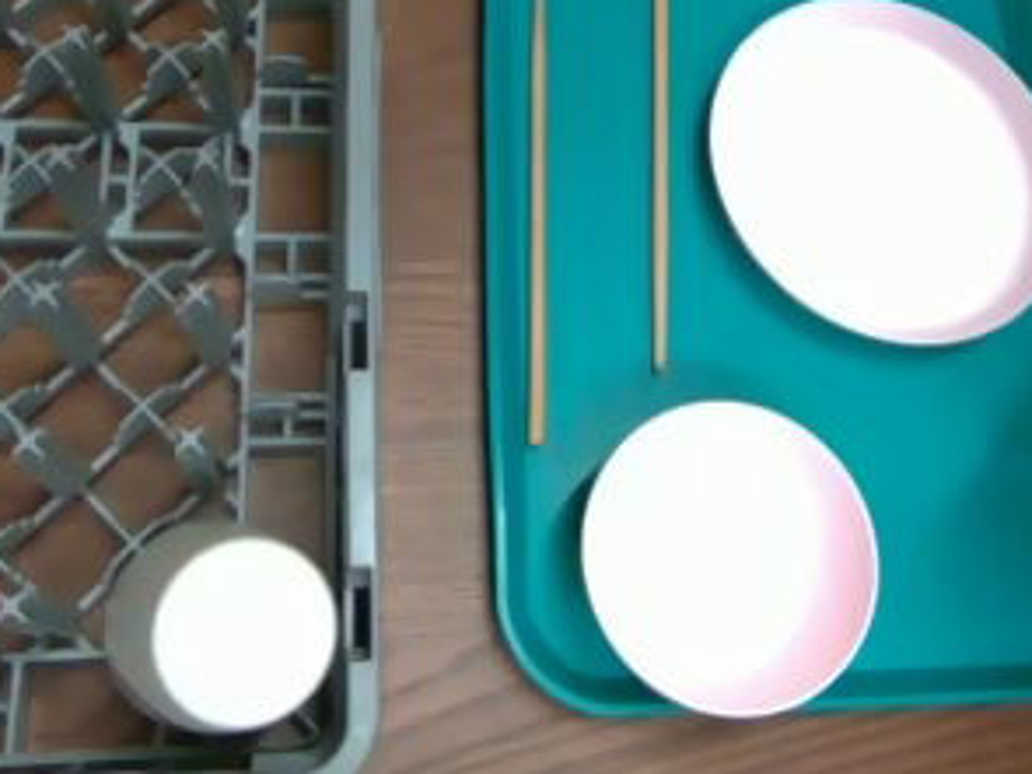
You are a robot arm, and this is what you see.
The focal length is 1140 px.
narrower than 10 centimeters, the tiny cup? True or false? True
